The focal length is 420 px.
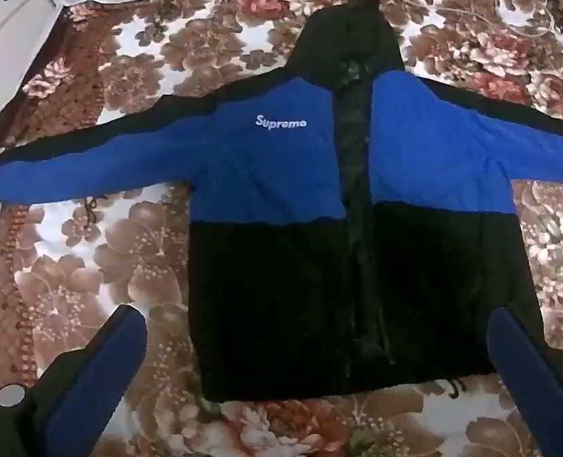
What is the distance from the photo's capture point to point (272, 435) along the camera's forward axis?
1.581ft

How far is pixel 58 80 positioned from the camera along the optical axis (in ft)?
3.02

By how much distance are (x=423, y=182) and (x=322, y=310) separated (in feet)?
0.98

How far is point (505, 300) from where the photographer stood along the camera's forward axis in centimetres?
56.7

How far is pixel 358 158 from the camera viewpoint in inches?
29.22

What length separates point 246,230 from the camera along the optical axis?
0.68 m

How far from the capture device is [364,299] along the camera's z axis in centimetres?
58.6

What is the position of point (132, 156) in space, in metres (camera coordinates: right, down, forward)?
(-0.295, -0.136, 0.786)

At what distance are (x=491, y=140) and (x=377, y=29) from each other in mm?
399

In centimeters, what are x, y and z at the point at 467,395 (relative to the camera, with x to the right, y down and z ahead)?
(24.3, 23.0, 49.6)

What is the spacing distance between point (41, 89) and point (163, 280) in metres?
0.65

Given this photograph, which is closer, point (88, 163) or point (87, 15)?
point (88, 163)

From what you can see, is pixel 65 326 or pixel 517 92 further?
pixel 517 92

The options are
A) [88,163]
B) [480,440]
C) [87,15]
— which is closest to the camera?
[480,440]

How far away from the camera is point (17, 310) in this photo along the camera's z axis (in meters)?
0.63

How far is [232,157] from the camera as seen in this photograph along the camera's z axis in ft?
2.47

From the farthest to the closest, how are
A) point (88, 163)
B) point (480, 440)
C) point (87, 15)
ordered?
point (87, 15) → point (88, 163) → point (480, 440)

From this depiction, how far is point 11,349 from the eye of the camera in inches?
23.31

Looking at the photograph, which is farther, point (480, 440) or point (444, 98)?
point (444, 98)

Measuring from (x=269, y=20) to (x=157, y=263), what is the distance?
0.69 meters

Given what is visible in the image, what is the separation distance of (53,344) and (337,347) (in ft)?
1.48

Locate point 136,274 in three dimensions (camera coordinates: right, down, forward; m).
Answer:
(-0.239, 0.078, 0.664)

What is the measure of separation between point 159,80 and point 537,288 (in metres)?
0.90
